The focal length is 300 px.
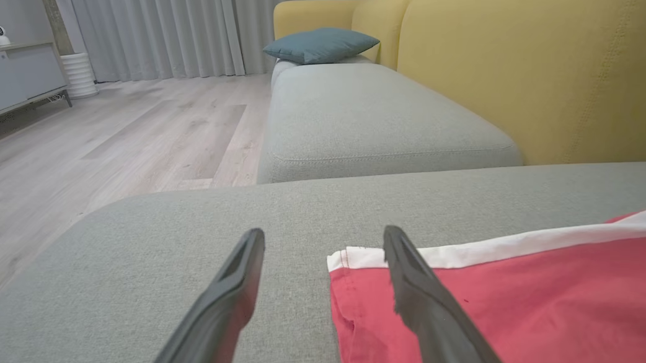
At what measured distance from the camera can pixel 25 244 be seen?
90.1 centimetres

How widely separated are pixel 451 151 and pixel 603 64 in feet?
0.942

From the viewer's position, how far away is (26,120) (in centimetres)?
219.5

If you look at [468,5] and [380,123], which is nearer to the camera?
[380,123]

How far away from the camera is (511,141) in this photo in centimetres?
66.6

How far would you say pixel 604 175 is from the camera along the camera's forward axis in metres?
0.413

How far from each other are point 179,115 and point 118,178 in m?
0.958

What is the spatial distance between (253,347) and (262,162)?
489 mm

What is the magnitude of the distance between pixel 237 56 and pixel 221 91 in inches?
34.61

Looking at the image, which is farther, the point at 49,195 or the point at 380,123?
the point at 49,195

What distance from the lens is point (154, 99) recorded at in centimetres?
261.4

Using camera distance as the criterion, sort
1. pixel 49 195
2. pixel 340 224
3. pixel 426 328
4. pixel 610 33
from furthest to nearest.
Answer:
pixel 49 195, pixel 610 33, pixel 340 224, pixel 426 328

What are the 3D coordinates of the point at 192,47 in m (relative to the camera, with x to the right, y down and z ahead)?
(-1.429, -1.468, 3.419)

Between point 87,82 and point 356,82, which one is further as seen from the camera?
point 87,82

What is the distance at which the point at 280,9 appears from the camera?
2.635 m

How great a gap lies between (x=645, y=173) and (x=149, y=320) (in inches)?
25.52

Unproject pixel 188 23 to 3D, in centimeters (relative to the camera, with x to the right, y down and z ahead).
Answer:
(-142.0, -167.5, 331.3)

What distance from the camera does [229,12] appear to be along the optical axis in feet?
10.810

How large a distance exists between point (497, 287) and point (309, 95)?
793mm

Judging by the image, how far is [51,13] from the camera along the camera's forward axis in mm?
2575

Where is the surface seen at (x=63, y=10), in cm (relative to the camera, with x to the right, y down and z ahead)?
(-252.1, -166.7, 295.4)

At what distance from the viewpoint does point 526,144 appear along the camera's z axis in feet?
2.234

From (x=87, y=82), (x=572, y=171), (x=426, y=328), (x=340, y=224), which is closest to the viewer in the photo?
(x=426, y=328)
